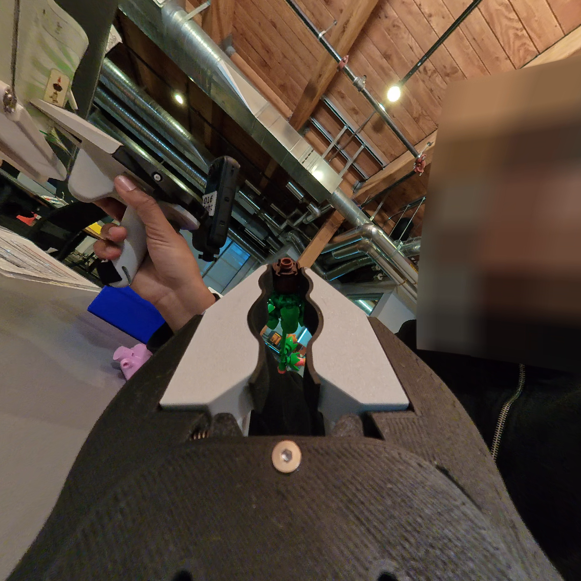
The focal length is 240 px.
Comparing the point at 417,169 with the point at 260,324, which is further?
the point at 417,169

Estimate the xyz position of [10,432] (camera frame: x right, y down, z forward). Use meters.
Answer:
(-0.154, 0.078, 0.134)

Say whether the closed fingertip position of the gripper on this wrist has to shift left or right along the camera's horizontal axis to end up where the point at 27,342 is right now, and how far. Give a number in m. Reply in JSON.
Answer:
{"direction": "left", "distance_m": 0.232}

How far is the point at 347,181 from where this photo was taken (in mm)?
3547

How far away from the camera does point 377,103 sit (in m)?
2.006

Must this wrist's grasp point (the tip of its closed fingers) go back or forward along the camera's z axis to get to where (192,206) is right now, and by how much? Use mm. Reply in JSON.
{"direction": "forward", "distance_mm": 111}

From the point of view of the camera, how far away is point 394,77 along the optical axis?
7.501 ft

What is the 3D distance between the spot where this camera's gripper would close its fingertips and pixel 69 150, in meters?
0.287

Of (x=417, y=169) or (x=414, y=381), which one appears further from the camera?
(x=417, y=169)

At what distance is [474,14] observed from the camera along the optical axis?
1.719 m

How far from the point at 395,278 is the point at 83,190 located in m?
3.390

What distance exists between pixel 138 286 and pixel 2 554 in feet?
0.674

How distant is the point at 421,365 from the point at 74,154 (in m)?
0.372

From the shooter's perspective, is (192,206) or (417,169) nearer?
(192,206)

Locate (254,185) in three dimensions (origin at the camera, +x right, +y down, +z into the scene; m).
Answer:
(-0.721, -2.114, 4.900)

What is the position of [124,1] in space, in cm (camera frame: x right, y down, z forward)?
(-155.9, -271.3, 228.5)

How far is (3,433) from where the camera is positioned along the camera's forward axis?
0.430ft

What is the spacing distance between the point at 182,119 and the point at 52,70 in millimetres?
5708

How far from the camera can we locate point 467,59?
1.922 metres

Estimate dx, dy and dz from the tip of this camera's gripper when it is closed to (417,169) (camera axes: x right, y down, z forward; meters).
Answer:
(1.159, -1.089, 2.072)

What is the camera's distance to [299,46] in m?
2.560

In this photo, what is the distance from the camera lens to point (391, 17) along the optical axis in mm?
1980

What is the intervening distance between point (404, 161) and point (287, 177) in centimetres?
208.9

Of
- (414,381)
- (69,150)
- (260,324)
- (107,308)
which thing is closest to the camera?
(414,381)

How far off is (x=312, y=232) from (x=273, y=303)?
461.3 centimetres

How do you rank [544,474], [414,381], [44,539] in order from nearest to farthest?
[44,539], [414,381], [544,474]

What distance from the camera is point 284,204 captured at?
476.4 cm
